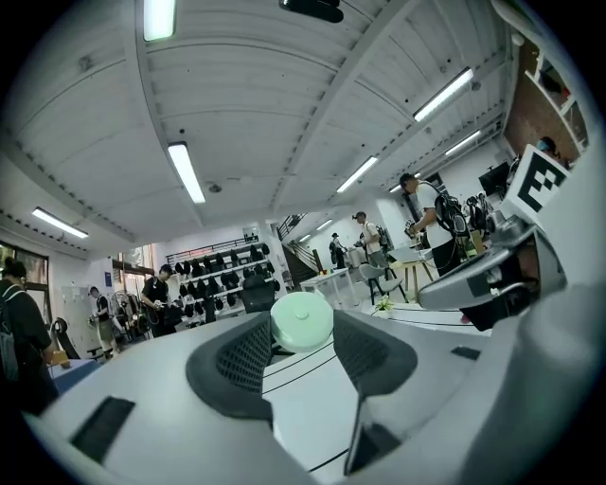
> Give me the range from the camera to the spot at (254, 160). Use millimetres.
Approx. 2121 mm.
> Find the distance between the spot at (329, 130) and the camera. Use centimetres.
Approx. 191.9 cm.
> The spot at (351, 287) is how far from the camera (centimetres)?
Approx. 262.3 cm.
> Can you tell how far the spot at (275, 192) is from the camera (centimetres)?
Approx. 334.5 cm.
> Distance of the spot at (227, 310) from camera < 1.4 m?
No.
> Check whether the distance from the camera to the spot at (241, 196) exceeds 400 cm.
No.
